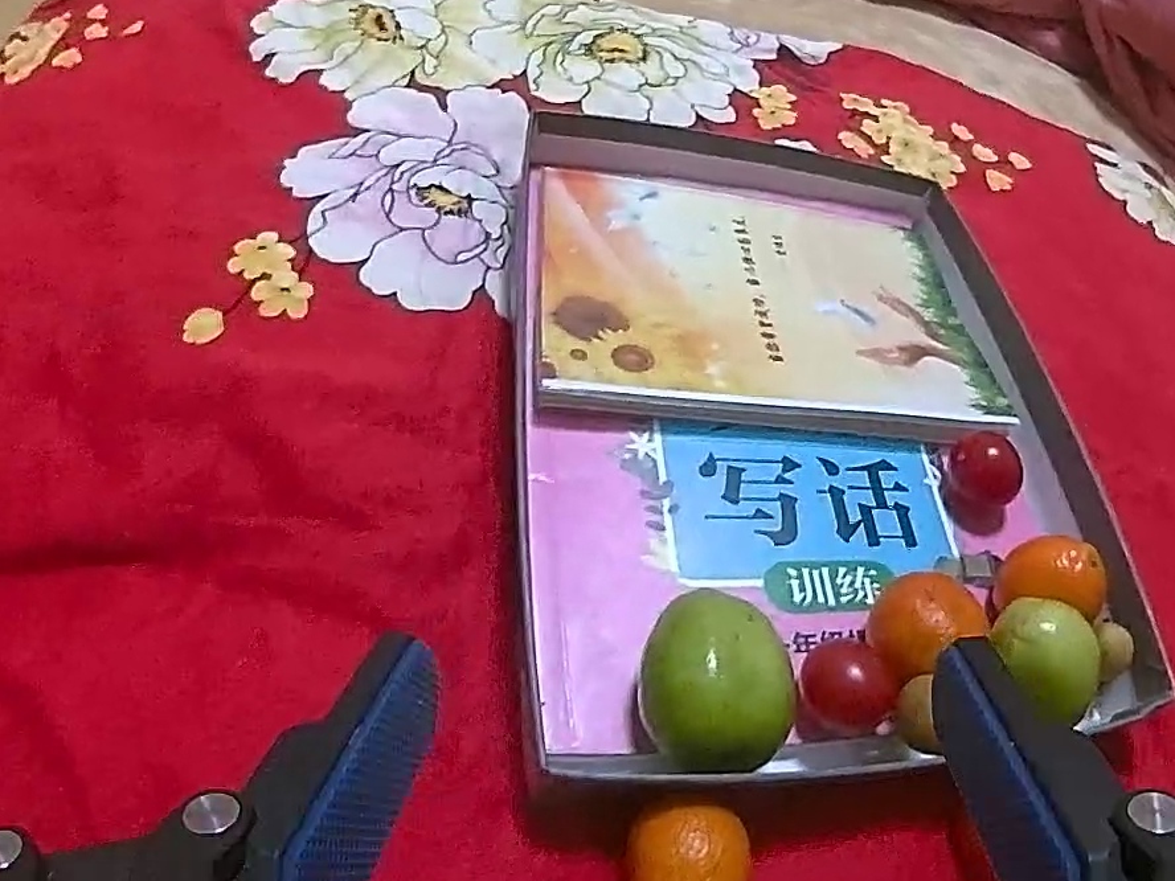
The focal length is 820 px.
If the gripper fingers can only open to 9 cm, is the large green apple at pixel (712, 687) narrow enough to fit between them?
A: No B: Yes
=> B
Determine whether the smaller green apple at pixel (1043, 639) must move left or right to become horizontally centred in the image.
A: left B: right
=> A
The orange at pixel (691, 860) is where the smaller green apple at pixel (1043, 639) has to end up. Which way does it move, left or right?
A: left B: right
=> A
